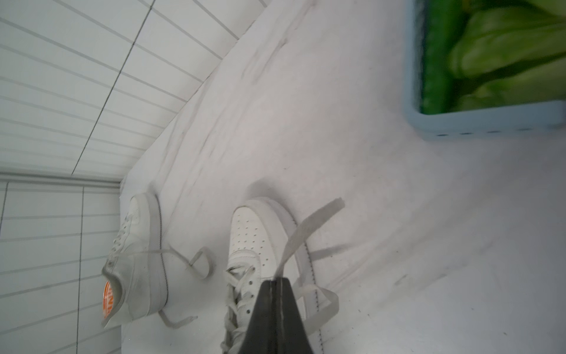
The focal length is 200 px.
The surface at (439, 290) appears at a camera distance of 17.5 cm.
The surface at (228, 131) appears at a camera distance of 38.5 cm.
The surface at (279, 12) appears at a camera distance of 33.0 cm.
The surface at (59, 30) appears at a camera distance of 33.1 cm.
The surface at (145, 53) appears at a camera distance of 39.5 cm.
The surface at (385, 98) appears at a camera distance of 21.8 cm.
